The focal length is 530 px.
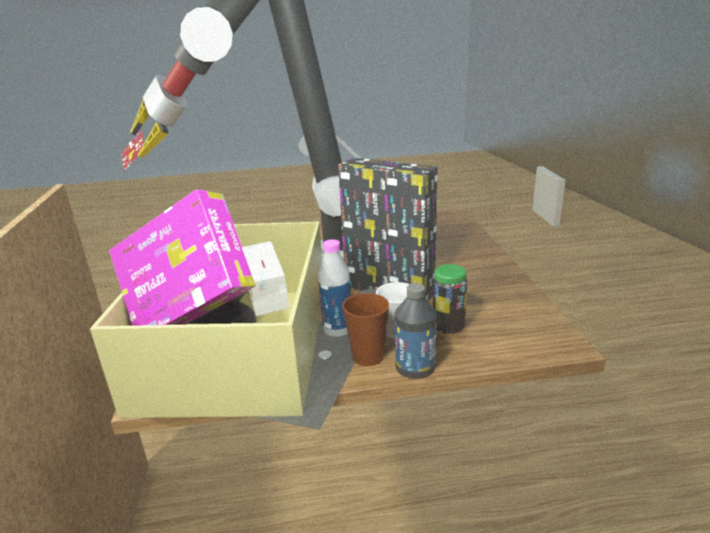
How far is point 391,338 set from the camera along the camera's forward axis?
1025 mm

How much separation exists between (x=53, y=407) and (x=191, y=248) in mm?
767

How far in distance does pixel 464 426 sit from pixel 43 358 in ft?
4.722

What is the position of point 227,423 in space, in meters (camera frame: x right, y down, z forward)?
(-0.503, 0.619, 2.103)

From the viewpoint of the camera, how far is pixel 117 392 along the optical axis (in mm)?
837

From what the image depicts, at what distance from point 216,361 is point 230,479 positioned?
4.033 feet

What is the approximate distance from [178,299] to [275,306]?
7.09 inches

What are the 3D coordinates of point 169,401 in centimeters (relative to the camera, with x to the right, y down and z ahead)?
(-29.2, 21.2, 84.1)

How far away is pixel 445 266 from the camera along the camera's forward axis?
39.93 inches

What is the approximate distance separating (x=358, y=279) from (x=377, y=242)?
11.2 centimetres

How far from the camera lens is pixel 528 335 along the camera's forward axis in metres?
1.012

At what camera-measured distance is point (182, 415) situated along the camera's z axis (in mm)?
853

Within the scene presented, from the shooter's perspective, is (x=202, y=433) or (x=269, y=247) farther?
(x=202, y=433)

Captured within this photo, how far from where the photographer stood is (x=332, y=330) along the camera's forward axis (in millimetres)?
1036

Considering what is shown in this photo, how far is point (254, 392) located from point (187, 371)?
10.6 cm

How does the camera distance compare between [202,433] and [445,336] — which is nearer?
[445,336]

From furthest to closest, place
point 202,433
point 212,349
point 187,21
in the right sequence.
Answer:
point 202,433 → point 187,21 → point 212,349

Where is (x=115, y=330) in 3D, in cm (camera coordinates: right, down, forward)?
(-35.2, 9.5, 78.5)

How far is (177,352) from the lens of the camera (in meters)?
0.798

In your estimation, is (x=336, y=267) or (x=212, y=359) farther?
(x=336, y=267)

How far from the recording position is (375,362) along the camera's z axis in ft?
3.113

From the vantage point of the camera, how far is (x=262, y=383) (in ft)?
2.683

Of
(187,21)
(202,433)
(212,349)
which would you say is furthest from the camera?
(202,433)
